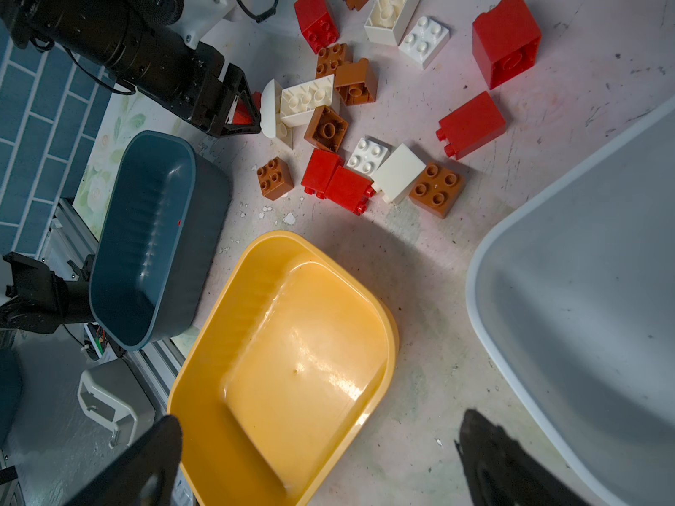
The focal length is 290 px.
**From the camera's view, if a tape measure were pulled out from the gripper to reach the cream-white oblong lego at [425, 41], which way would it extend, left or right?**
Right.

**Which side of the image has the brown brick at [439, 185] in it, right or left?**
Right.

